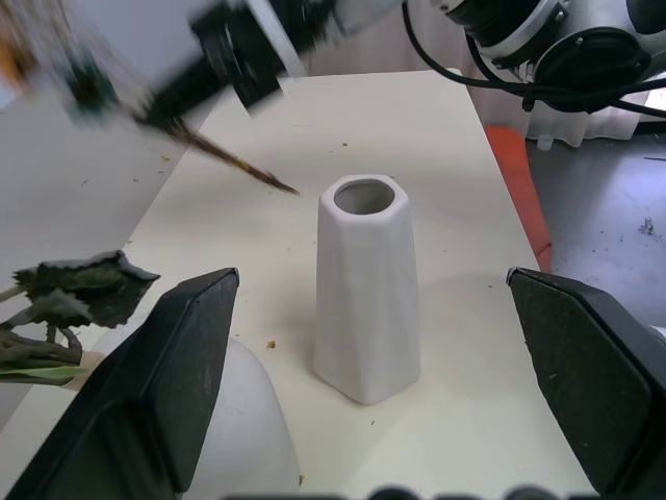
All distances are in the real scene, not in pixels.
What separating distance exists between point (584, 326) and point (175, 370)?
0.07 m

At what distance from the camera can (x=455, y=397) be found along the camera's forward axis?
270 mm

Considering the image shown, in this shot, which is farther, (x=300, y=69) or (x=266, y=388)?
(x=300, y=69)

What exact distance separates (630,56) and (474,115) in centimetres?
31.3

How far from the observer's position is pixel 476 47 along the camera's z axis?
12.29 inches

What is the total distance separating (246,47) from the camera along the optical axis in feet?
0.83

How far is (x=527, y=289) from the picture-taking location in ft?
0.30

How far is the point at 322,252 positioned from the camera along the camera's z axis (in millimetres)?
213

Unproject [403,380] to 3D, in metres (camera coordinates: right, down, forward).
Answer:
(0.043, 0.084, 0.266)

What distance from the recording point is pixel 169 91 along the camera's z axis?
0.887ft

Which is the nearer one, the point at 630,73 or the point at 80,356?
the point at 80,356

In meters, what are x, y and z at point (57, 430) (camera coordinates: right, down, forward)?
(-0.038, 0.024, 0.055)

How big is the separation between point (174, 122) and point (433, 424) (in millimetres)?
268

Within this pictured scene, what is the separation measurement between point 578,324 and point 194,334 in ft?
0.23

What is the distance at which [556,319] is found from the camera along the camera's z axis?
82 mm

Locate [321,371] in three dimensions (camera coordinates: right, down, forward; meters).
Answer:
(-0.010, 0.079, 0.272)

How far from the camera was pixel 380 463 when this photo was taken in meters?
0.25

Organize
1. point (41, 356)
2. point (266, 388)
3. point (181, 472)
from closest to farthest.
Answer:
point (181, 472), point (41, 356), point (266, 388)

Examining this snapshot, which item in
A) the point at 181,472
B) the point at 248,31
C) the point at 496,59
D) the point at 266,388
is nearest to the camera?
the point at 181,472

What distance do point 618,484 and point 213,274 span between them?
0.281ft

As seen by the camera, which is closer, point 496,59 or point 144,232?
point 496,59

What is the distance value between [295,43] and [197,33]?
62 millimetres

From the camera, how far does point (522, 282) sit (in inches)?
3.71
